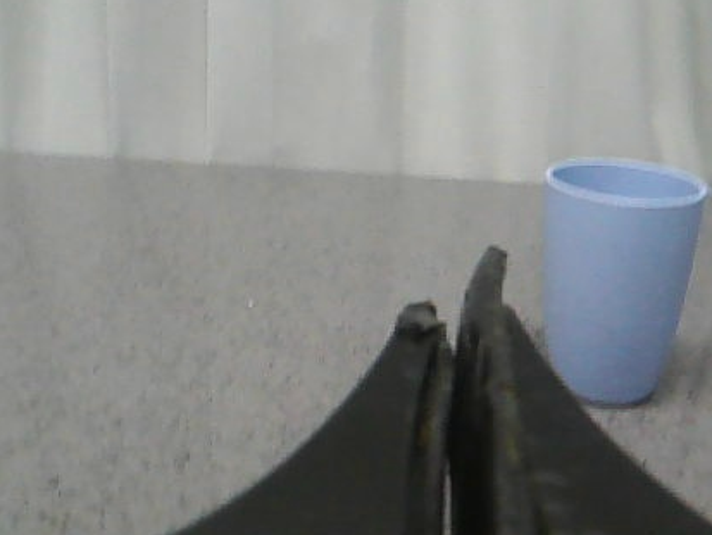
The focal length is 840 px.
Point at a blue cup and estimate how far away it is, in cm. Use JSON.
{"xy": [624, 218], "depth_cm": 38.2}
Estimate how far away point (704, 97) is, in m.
0.80
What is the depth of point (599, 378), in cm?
41.4
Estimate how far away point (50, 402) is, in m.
0.39
